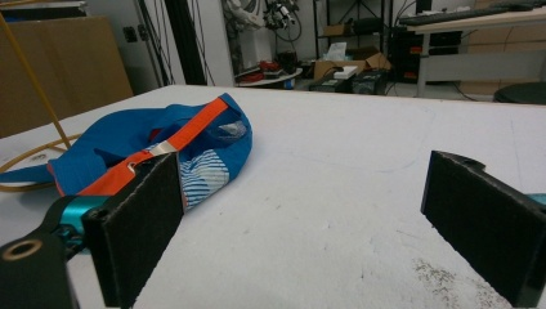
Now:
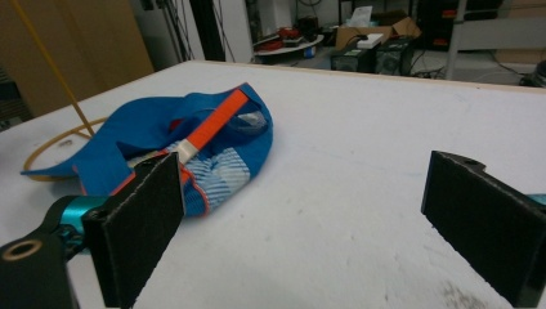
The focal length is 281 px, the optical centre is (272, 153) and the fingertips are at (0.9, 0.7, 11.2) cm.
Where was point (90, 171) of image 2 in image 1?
[69, 178]
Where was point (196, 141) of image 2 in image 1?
[175, 143]
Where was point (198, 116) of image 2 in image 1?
[179, 123]
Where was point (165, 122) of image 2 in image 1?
[145, 133]
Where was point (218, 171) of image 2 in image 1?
[197, 171]
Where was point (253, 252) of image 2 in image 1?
[231, 244]
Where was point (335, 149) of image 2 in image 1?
[312, 154]
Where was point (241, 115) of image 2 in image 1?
[222, 125]
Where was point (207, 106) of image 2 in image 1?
[188, 115]
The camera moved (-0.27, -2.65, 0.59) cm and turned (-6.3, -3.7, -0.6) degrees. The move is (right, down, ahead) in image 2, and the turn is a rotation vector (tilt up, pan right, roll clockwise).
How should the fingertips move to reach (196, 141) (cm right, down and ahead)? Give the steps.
Same point in image 1: (175, 143)
Lens distortion: small
With the camera's turn undone = (175, 143) rotated by (6.3, 3.7, 0.6) degrees = (194, 111)
Shift in y = 111 - 141 = -30 px
Pixels from centre = 111 - 153 = -42 px
Depth = (focal length * move down - pixels from centre * move ahead) / shift = (281 * (-2.65) - (-42) * 0.59) / (-30) = (-744.65 - (-24.78)) / (-30) = -719.87 / (-30) = 24.0 cm
Right of the camera = (x - centre x) * depth / focal length = (196 - 272) * 24.0 / 281 = -6.5 cm
Down from the camera = (y - centre y) * depth / focal length = (141 - 153) * 24.0 / 281 = -1.0 cm
Offset = (right, down, depth) - fingertips = (-6.5, -1.0, 24.0) - (0.9, 0.7, 11.2) = (-7.4, -1.7, 12.8) cm
Between the fingers? no
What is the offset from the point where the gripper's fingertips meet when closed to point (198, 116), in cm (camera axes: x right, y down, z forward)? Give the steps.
Same point in image 1: (179, 123)
Lens distortion: small
With the camera's turn undone = (179, 123) rotated by (6.3, 3.7, 0.6) degrees = (198, 91)
Shift in y = 91 - 116 = -25 px
Pixels from centre = 91 - 153 = -62 px
Depth = (focal length * move down - pixels from centre * move ahead) / shift = (281 * (-2.65) - (-62) * 0.59) / (-25) = (-744.65 - (-36.58)) / (-25) = -708.07 / (-25) = 28.3 cm
Right of the camera = (x - centre x) * depth / focal length = (198 - 272) * 28.3 / 281 = -7.5 cm
Down from the camera = (y - centre y) * depth / focal length = (116 - 153) * 28.3 / 281 = -3.7 cm
Offset = (right, down, depth) - fingertips = (-7.5, -3.7, 28.3) - (0.9, 0.7, 11.2) = (-8.4, -4.4, 17.1) cm
Between the fingers? no
